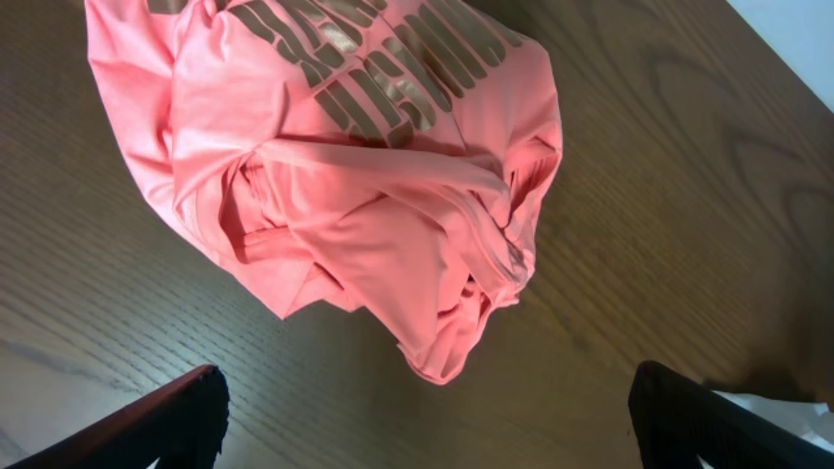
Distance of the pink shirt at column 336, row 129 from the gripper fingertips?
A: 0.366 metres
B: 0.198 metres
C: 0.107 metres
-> B
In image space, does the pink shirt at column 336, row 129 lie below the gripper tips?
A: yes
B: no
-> B
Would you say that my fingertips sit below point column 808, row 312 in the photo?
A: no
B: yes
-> B
